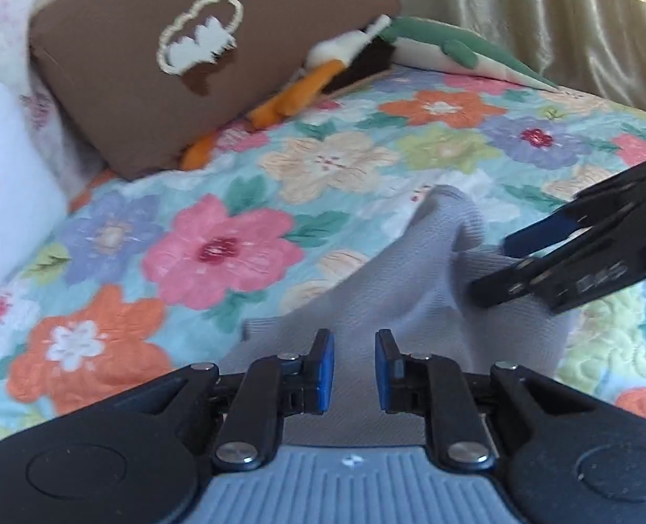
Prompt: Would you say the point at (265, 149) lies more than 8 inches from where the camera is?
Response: yes

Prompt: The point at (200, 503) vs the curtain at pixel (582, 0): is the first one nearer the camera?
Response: yes

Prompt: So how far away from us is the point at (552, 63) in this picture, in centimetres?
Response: 78.4 centimetres

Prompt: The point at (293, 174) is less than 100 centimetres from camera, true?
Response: yes

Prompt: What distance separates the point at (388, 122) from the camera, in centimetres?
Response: 55.0 centimetres

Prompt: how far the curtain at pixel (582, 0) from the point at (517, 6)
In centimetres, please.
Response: 19.4 centimetres

